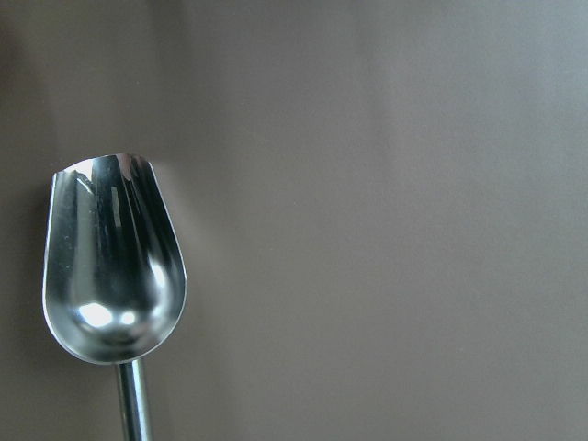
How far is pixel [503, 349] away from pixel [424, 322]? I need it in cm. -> 7
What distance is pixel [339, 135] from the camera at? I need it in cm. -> 33
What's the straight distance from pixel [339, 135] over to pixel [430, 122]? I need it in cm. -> 7
